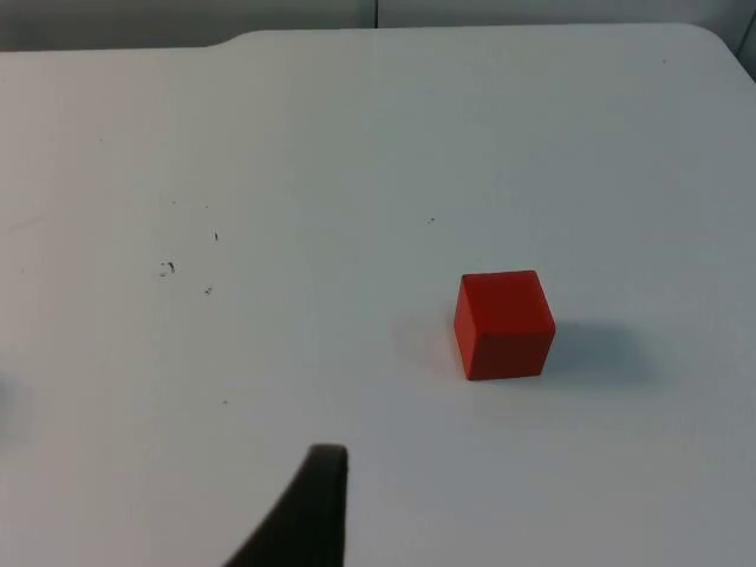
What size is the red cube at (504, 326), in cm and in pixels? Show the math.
Physical span ≈ 6.8 cm
Endpoints: (501, 272), (507, 377)
Span in the image = √((507 − 501)² + (377 − 272)²) = 105 px
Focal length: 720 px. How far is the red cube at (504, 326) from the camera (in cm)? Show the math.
Distance from the camera = focal length × physical span / span in the image = 720 × 6.8 / 105 = 46.6 cm
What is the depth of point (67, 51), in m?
0.71
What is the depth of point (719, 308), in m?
0.52
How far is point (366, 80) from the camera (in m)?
0.70
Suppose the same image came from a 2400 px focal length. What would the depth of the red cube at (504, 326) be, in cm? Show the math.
Distance from the camera = focal length × physical span / span in the image = 2400 × 6.8 / 105 = 155.4 cm
